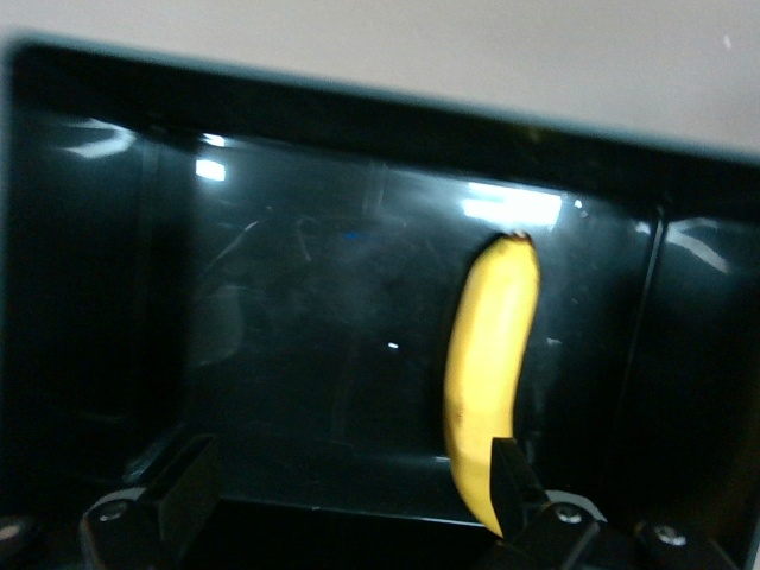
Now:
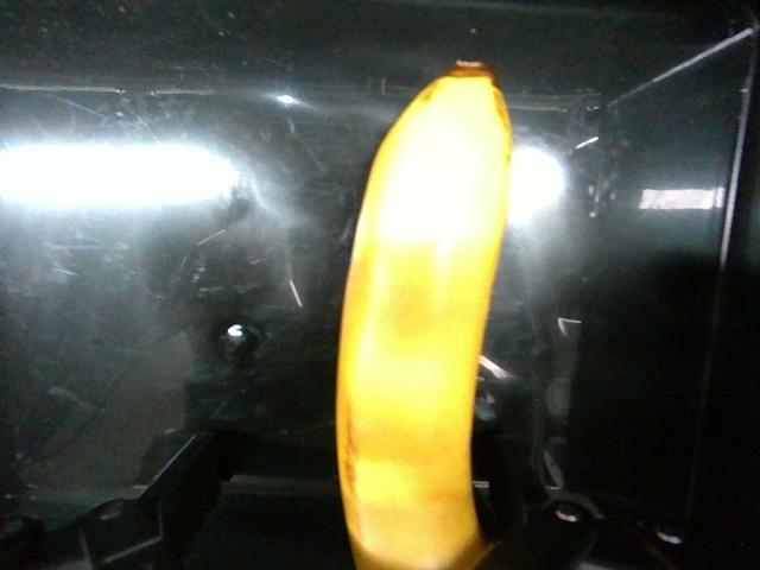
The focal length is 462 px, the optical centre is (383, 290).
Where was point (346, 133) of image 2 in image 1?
[452, 250]
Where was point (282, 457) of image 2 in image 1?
[401, 413]
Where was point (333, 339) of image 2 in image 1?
[435, 353]
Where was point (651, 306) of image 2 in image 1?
[598, 347]
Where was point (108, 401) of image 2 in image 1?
[312, 378]
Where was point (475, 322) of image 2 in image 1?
[516, 354]
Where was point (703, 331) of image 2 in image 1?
[623, 361]
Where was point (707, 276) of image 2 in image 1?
[627, 334]
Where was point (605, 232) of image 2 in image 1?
[578, 308]
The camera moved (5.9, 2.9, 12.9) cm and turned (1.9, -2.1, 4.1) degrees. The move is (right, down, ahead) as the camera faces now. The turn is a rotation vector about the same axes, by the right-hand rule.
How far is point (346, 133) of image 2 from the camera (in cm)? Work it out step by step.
Same point in image 1: (452, 250)
Lens distortion: small
Without the rotation = (452, 250) rotated by (-1.9, 2.1, -4.1) degrees = (467, 260)
Parallax in y = 260 - 133 = 127 px
Pixels from centre = 260 - 290 = -30 px
Depth = (focal length * move down - pixels from centre * move ahead) / parallax = (462 * 2.9 - (-30) * 12.9) / 127 = (1339.8 - (-387)) / 127 = 1726.8 / 127 = 13.6 cm
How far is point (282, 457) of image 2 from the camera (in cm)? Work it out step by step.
Same point in image 1: (401, 413)
Lens distortion: small
Without the rotation = (401, 413) rotated by (-1.9, 2.1, -4.1) degrees = (428, 428)
Parallax in x = 428 - 282 = 146 px
Pixels from centre = 428 - 383 = 45 px
Depth = (focal length * move right - pixels from centre * move ahead) / parallax = (462 * 5.9 - 45 * 12.9) / 146 = (2725.8 - 580.5) / 146 = 2145.3 / 146 = 14.7 cm
